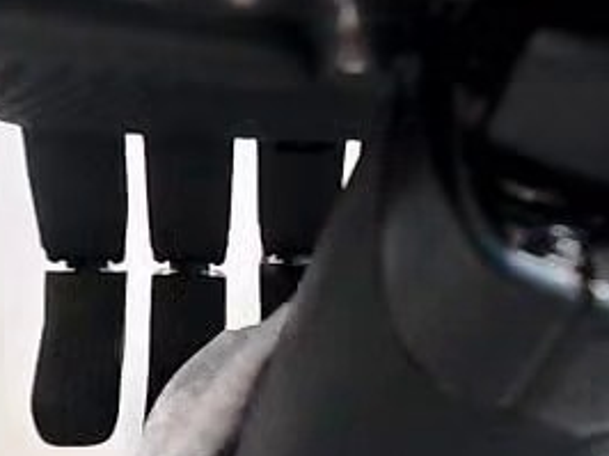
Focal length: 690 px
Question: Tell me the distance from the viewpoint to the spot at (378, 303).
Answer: 6 centimetres from the camera.

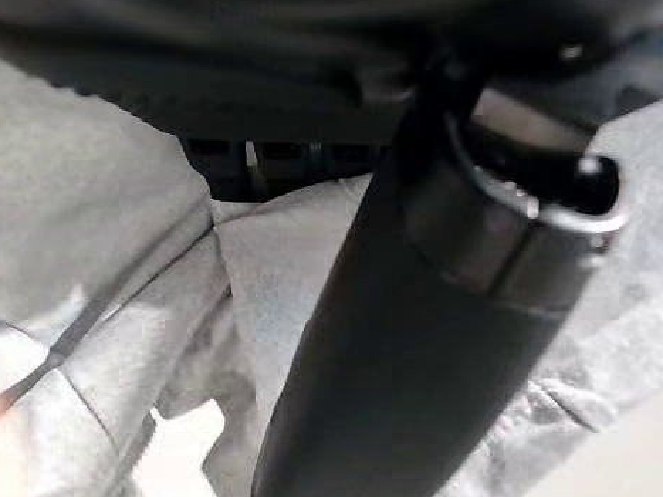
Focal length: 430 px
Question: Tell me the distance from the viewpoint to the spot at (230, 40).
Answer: 5 centimetres from the camera.

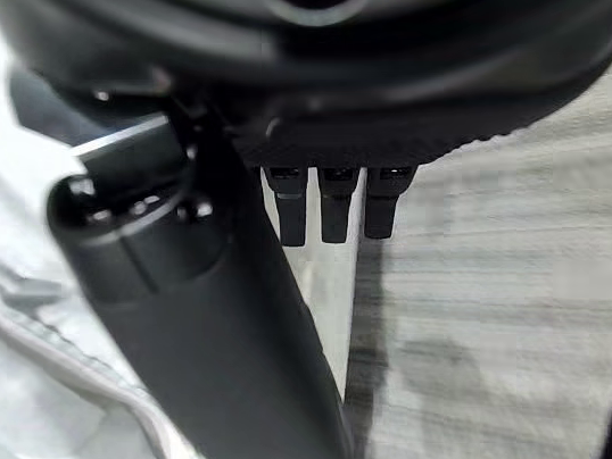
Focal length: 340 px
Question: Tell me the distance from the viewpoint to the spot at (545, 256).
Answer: 49 centimetres from the camera.

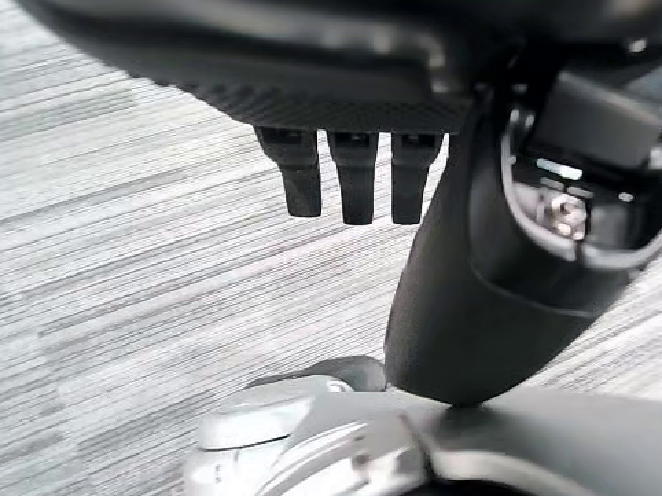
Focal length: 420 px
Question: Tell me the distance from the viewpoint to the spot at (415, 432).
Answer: 10 centimetres from the camera.

